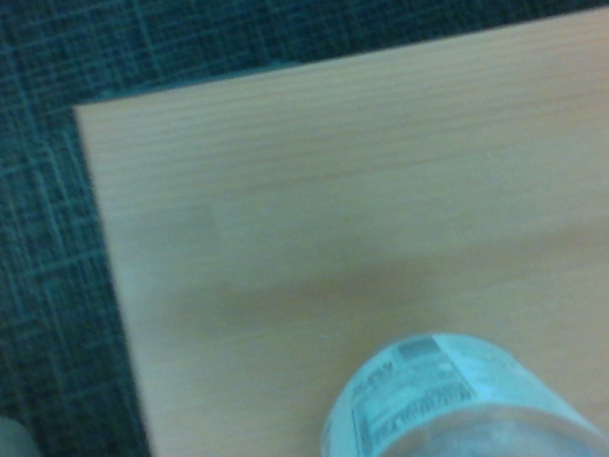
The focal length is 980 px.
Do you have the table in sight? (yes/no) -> yes
